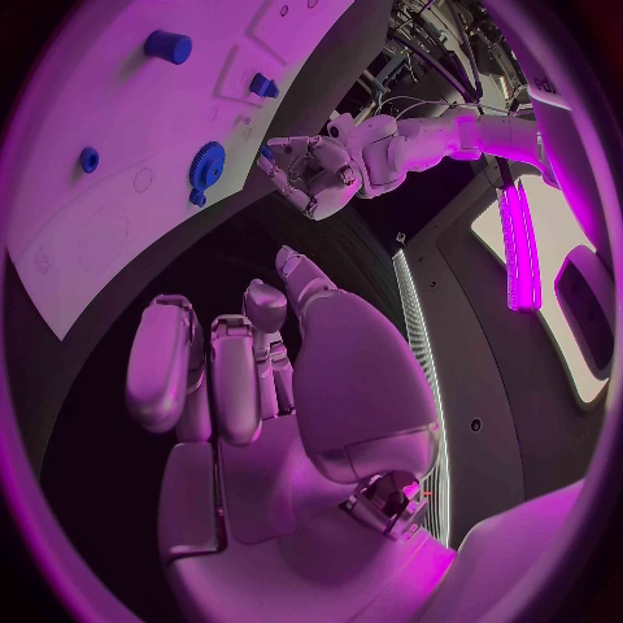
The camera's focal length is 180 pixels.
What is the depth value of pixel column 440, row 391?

1.31 meters

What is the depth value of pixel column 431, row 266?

2.02 meters

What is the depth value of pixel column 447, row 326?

1.53 meters

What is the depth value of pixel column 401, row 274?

2.52 meters

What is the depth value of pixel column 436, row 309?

1.73 meters

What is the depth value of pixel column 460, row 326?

1.39 meters

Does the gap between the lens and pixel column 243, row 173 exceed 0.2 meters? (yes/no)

yes

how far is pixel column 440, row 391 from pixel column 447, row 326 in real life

0.58 meters

